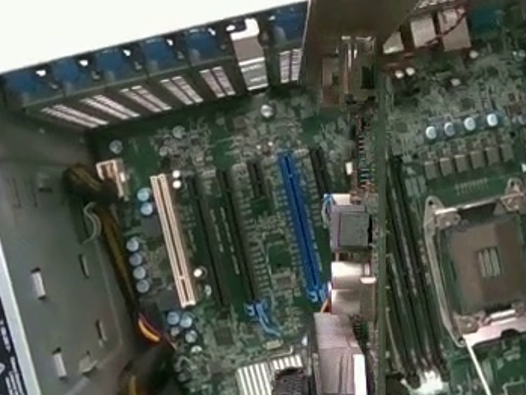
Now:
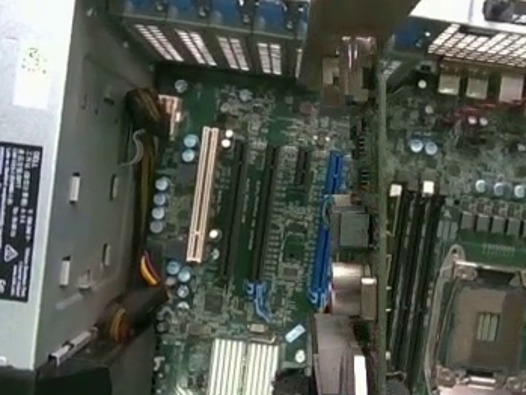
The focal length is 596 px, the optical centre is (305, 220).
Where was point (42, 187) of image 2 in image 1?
[4, 296]
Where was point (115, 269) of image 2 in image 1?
[117, 340]
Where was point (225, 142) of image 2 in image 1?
[175, 183]
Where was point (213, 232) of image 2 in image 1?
[197, 271]
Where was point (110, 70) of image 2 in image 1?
[36, 159]
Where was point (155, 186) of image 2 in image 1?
[128, 248]
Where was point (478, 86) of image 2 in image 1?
[392, 40]
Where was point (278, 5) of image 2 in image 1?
[161, 42]
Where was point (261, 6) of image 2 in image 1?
[146, 50]
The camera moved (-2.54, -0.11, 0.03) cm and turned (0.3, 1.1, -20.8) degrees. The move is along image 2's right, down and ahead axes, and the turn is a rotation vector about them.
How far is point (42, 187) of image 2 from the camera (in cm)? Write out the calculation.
In image 1: (4, 296)
Lens distortion: small
With the camera's turn undone = (4, 296) rotated by (-0.3, -1.1, 20.8) degrees = (-18, 185)
Disparity in x = -18 - 42 = -60 px
Pixels from centre = -18 - 305 = -323 px
Depth = (focal length * move right - pixels from centre * move ahead) / disparity = (596 * (-2.54) - (-323) * 0.03) / (-60) = (-1513.84 - (-9.69)) / (-60) = -1504.15 / (-60) = 25.1 cm
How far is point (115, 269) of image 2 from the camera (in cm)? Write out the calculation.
In image 1: (117, 340)
Lens distortion: small
With the camera's turn undone = (117, 340) rotated by (-0.3, -1.1, 20.8) degrees = (73, 267)
Disparity in x = 73 - 115 = -42 px
Pixels from centre = 73 - 305 = -232 px
Depth = (focal length * move right - pixels from centre * move ahead) / disparity = (596 * (-2.54) - (-232) * 0.03) / (-42) = (-1513.84 - (-6.96)) / (-42) = -1506.88 / (-42) = 35.9 cm
